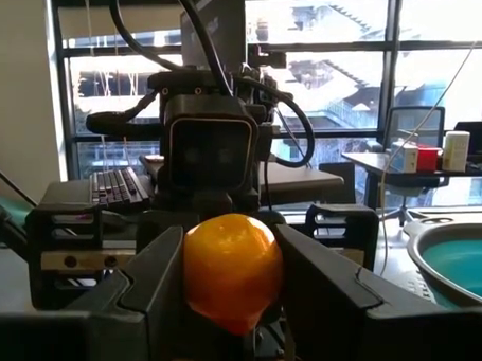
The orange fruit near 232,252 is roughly 1.0 inches across.
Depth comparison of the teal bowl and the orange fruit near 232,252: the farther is the teal bowl.
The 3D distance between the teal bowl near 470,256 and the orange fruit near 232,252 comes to 13.7 inches.
